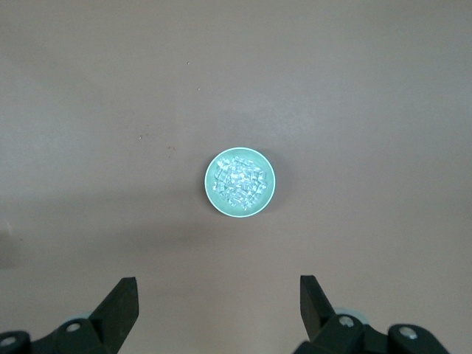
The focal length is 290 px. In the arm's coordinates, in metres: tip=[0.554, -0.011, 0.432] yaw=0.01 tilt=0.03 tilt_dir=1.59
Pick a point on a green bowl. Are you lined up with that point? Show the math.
Green bowl: pixel (245, 153)
Spot straight below the gripper: (230, 190)
Gap right in the image ≈ 0.030 m
Gap up in the image ≈ 0.075 m
Image right, in the arm's axes = (cos(yaw), sin(yaw)) = (cos(0.01), sin(0.01)) = (1.000, 0.010)
Image up, in the arm's axes = (-sin(yaw), cos(yaw)) = (-0.010, 1.000)
Move = gap right × image right + gap up × image up = 0.030 × (1.000, 0.010) + 0.075 × (-0.010, 1.000) = (0.029, 0.075) m
Goal = tip + move = (0.554, -0.011) + (0.029, 0.075) = (0.583, 0.064) m
Length of the move = √(0.029² + 0.075²) = 0.080 m
Lined up (within 0.02 m)? 0.080 ≥ 0.02, so no
